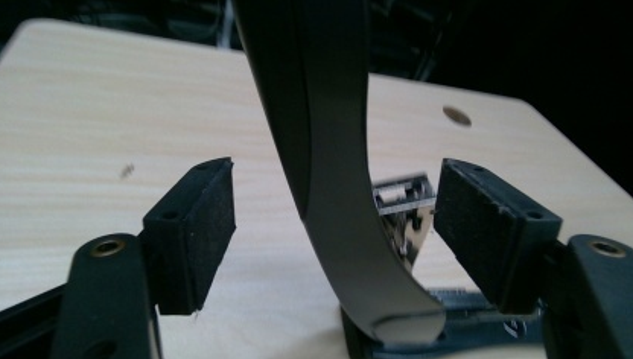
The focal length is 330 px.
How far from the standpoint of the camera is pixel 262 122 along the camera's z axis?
0.348 metres

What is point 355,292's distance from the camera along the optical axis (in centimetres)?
13.2

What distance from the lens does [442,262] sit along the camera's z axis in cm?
29.4

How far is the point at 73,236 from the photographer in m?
0.208

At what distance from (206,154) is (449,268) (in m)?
0.239

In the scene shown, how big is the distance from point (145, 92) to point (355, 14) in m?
0.316

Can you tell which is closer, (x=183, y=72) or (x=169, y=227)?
(x=169, y=227)

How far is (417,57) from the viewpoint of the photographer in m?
1.274

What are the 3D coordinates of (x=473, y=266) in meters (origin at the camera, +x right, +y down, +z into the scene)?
(0.042, 0.024, 0.089)

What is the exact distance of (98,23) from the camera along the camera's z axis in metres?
1.442

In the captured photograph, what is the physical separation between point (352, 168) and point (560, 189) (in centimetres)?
49.7

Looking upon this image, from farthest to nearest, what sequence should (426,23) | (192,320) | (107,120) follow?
(426,23)
(107,120)
(192,320)

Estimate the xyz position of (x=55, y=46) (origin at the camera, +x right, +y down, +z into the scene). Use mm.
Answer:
(-262, -134, 328)

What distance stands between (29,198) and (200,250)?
21.3 cm

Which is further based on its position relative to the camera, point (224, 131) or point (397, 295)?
point (224, 131)

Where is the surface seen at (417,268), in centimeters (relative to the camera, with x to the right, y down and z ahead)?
(8.6, 7.6, 28.1)

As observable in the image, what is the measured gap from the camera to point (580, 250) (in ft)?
0.214

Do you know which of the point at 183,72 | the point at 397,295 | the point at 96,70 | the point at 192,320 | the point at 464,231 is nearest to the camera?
the point at 464,231

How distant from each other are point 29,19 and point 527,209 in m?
1.565

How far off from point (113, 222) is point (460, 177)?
222 millimetres

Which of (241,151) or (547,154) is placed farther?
(547,154)

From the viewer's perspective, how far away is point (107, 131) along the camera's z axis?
0.902 ft

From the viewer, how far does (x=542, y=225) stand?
0.071m
